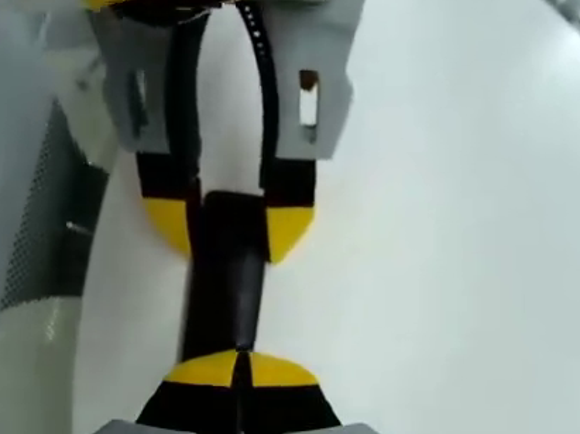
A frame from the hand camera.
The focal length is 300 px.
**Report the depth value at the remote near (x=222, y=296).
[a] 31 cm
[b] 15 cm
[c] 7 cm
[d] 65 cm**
[b] 15 cm

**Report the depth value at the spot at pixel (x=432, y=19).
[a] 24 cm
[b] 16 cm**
[a] 24 cm

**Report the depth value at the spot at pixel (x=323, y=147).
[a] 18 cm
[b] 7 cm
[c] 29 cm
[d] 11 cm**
[d] 11 cm

